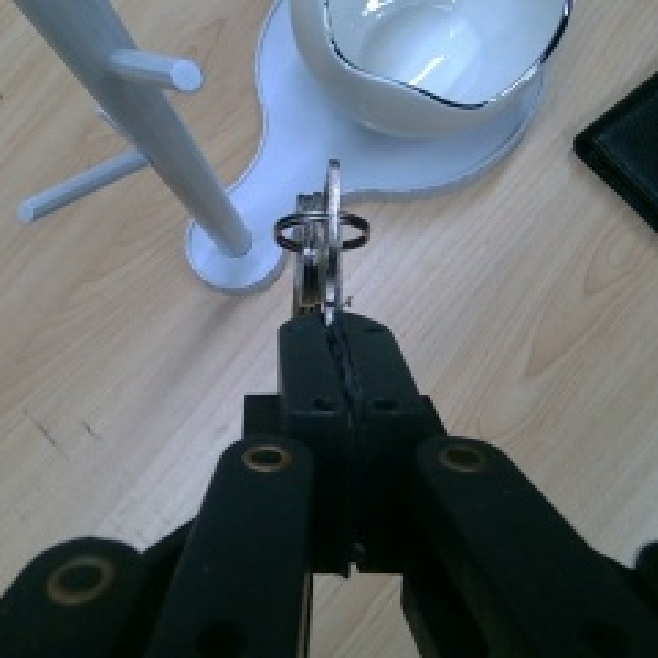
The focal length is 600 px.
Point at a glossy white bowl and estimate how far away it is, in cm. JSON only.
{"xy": [423, 64], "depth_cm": 34.0}
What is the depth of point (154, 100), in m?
0.190
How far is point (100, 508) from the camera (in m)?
0.337
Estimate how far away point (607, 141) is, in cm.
31.6
